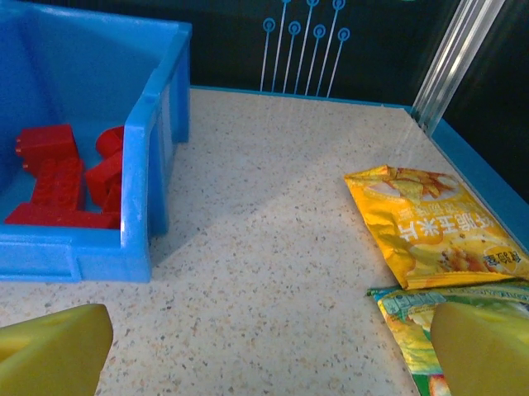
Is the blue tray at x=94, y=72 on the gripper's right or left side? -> That's left.
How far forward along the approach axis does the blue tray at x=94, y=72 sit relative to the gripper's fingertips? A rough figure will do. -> About 26 centimeters along the axis.
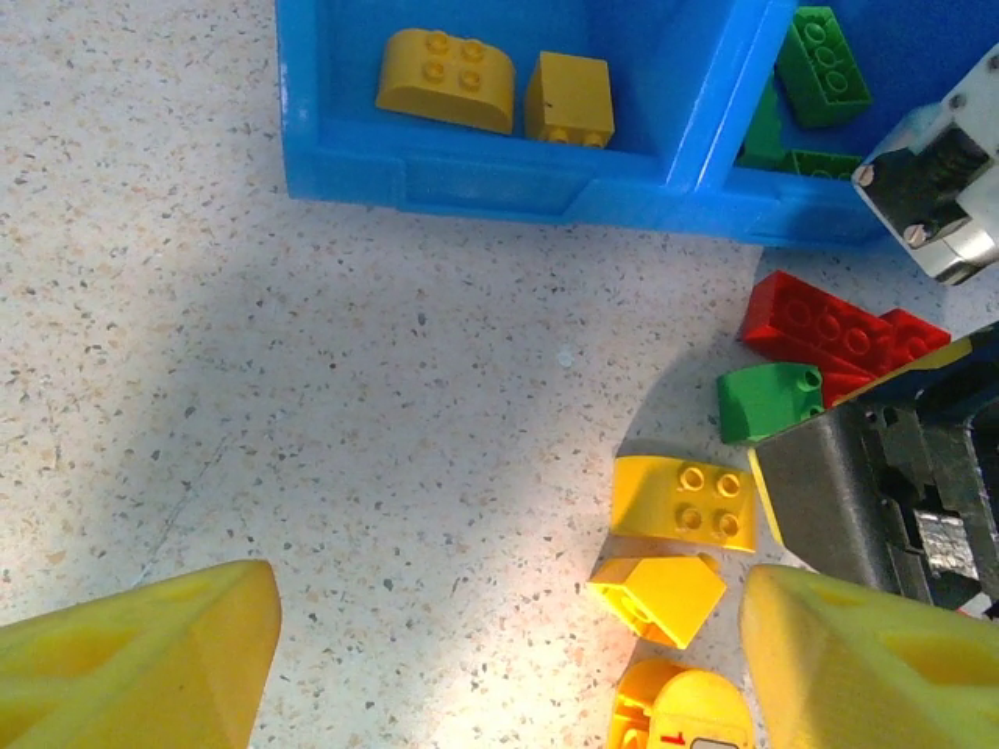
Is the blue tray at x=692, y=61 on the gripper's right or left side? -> That's right.
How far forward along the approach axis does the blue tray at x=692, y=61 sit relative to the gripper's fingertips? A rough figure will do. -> About 18 centimeters along the axis.
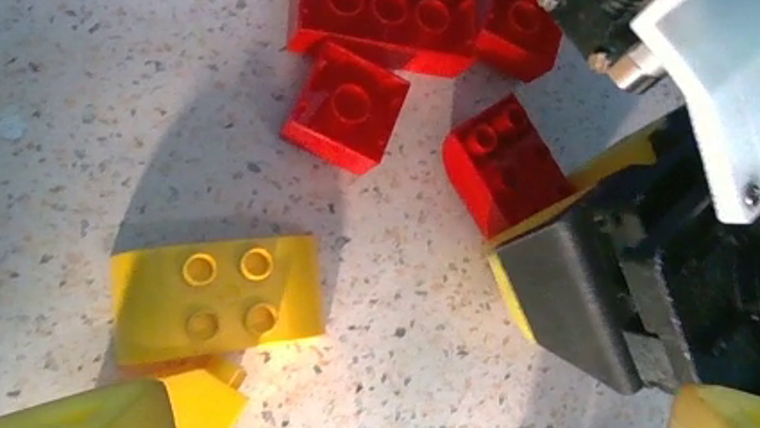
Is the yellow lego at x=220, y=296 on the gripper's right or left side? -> That's left.
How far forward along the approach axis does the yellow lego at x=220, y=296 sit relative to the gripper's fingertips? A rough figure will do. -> About 9 centimeters along the axis.
